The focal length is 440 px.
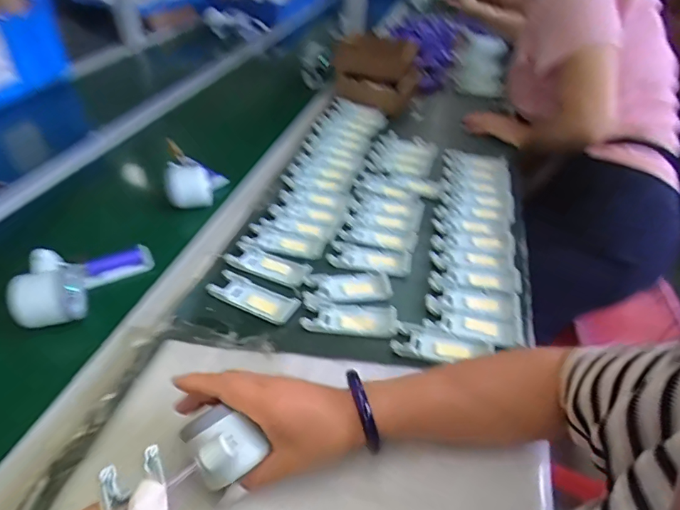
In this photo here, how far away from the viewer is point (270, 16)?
4.907 feet

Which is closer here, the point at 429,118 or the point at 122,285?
the point at 122,285

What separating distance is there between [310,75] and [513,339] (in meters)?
0.879

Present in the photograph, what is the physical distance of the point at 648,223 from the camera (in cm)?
77.5

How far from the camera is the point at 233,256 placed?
1.913ft

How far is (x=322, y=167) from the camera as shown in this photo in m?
0.781

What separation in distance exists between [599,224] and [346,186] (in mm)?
464

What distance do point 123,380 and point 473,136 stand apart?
2.531 ft

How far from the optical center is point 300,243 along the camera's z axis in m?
0.618

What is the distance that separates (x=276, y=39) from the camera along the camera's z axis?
1.546 m

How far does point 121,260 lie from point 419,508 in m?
0.442

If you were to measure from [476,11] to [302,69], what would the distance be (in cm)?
55.5

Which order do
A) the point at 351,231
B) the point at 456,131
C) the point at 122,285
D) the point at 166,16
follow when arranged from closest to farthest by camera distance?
the point at 122,285 < the point at 351,231 < the point at 456,131 < the point at 166,16

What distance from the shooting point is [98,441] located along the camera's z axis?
387mm

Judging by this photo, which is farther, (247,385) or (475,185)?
(475,185)

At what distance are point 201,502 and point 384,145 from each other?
2.229ft

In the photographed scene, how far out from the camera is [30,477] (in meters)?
0.359

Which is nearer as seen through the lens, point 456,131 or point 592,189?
point 592,189

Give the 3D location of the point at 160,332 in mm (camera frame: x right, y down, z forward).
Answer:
(-196, 85, 485)

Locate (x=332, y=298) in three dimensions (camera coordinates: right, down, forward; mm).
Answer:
(-9, 52, 533)

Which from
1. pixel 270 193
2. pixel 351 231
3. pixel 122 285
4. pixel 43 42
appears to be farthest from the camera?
pixel 43 42

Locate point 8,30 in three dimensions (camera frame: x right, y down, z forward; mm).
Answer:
(-706, -477, 945)

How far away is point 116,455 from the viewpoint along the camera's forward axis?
379mm
